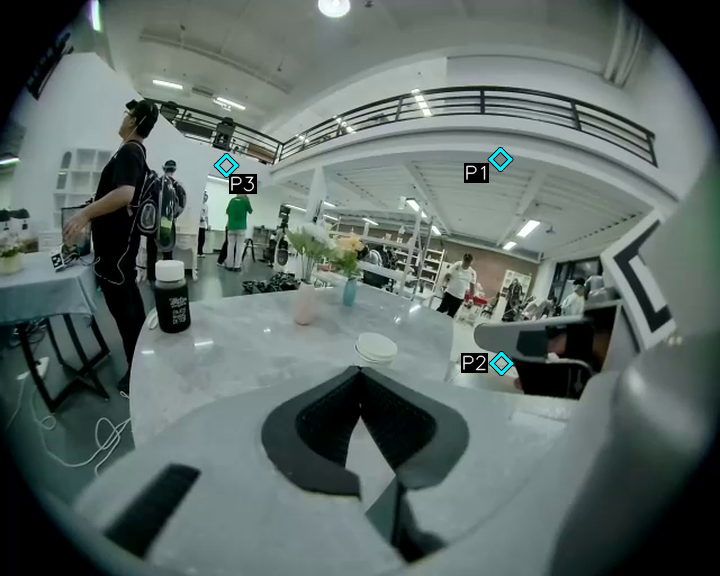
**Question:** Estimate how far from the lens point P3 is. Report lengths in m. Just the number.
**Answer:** 3.00

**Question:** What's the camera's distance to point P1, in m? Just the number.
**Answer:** 1.30

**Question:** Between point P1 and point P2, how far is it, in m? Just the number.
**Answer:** 2.92

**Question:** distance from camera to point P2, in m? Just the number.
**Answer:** 2.14

